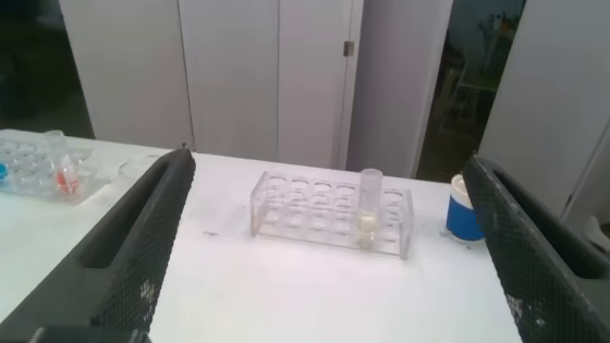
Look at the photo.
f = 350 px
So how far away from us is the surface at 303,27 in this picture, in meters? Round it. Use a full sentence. The camera is separated from the surface at 303,27 by 1.19 m.
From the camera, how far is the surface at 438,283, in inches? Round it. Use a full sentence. From the viewpoint of this photo, the surface at 438,283 is 19 in away.
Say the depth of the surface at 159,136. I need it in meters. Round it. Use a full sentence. The camera sees the surface at 159,136 at a depth of 1.57 m.
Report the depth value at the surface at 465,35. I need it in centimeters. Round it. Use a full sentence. The surface at 465,35 lies at roughly 258 cm from the camera.
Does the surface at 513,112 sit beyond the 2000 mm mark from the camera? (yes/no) No
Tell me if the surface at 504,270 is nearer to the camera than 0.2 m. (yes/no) Yes
